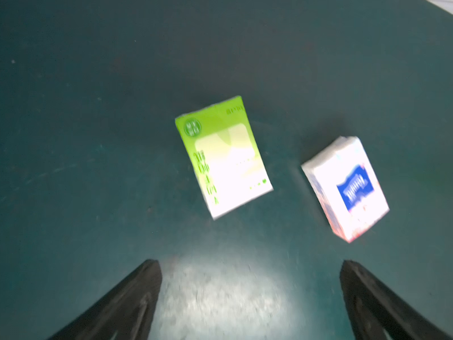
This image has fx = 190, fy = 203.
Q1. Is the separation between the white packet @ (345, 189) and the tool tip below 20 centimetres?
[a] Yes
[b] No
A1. a

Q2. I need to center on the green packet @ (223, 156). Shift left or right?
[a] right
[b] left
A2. b

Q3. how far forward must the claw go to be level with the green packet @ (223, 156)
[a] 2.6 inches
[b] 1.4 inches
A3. a

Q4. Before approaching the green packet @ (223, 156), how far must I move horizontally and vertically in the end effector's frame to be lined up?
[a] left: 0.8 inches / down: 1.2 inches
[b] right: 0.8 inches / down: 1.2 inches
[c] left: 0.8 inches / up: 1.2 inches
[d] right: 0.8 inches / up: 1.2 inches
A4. c

